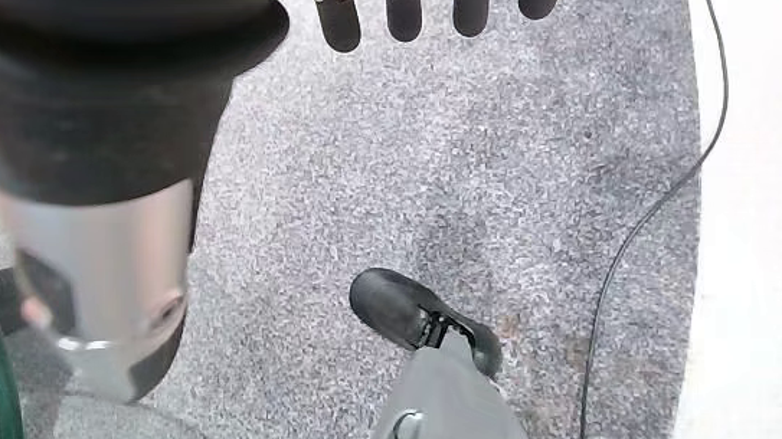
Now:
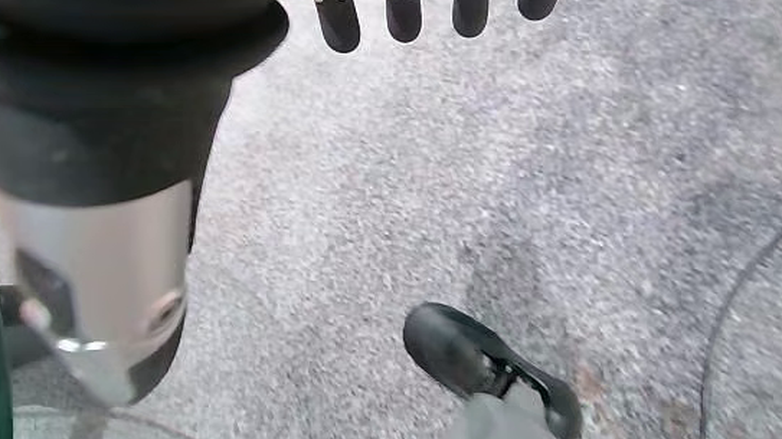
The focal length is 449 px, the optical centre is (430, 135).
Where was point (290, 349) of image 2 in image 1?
[242, 318]
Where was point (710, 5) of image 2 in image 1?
[618, 1]
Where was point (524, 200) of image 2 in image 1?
[458, 175]
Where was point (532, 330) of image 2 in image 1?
[462, 285]
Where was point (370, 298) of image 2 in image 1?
[318, 268]
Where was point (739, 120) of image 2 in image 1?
[636, 102]
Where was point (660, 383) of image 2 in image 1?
[564, 321]
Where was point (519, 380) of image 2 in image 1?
[450, 328]
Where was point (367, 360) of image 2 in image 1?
[317, 322]
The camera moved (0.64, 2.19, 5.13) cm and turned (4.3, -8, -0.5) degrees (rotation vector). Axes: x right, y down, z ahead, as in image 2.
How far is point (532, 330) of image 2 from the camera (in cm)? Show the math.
Same point in image 1: (462, 285)
Lens distortion: small
Without the rotation = (462, 285) rotated by (-4.3, 8, 0.5) degrees = (526, 328)
Disparity in x = 526 - 532 = -6 px, too small to triangulate
Depth by eye ~ 49.9 cm
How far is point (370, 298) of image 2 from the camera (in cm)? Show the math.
Same point in image 1: (318, 268)
Lens distortion: small
Without the rotation = (318, 268) rotated by (-4.3, 8, 0.5) degrees = (380, 301)
Disparity in x = 380 - 370 = 10 px
Pixels from centre = 380 - 430 = -50 px
Depth = (focal length * move right - pixels from centre * move ahead) / disparity = (449 * 0.64 - (-50) * 5.13) / 10 = (287.36 - (-256.5)) / 10 = 543.86 / 10 = 54.4 cm
